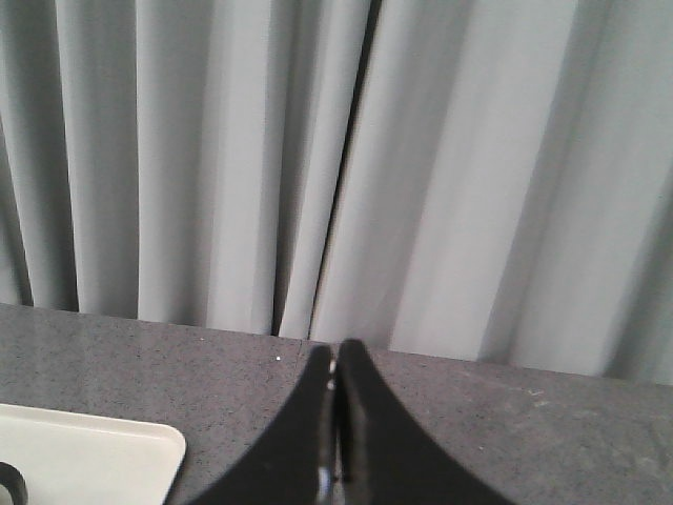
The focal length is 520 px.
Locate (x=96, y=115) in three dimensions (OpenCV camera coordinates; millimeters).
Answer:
(-292, -154, 642)

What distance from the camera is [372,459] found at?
7.0 cm

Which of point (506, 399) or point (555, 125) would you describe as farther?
point (506, 399)

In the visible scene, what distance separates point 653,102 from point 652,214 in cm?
13.3

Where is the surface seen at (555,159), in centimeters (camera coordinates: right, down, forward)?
(27.1, -9.9, 63.4)

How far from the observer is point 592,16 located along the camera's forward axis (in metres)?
0.568

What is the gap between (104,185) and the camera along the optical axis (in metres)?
0.679

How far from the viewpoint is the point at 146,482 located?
0.472m

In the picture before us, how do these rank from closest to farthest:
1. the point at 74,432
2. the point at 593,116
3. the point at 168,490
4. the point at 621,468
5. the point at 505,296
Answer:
the point at 168,490 < the point at 74,432 < the point at 621,468 < the point at 593,116 < the point at 505,296

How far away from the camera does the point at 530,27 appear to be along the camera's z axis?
569mm

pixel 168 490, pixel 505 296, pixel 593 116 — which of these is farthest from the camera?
pixel 505 296

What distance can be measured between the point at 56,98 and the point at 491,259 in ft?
1.923

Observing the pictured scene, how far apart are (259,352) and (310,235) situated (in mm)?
170

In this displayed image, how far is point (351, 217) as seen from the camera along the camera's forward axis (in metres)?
0.649

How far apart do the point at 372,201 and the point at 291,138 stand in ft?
0.423

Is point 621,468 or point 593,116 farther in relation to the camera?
point 593,116

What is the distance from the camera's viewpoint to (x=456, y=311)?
71.1 cm

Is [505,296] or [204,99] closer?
[204,99]

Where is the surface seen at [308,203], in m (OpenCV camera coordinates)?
(-0.031, -0.046, 0.647)

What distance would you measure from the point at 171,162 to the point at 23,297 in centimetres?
30.5

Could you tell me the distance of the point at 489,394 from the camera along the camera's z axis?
0.657 m

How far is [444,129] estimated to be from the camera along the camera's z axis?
25.45 inches
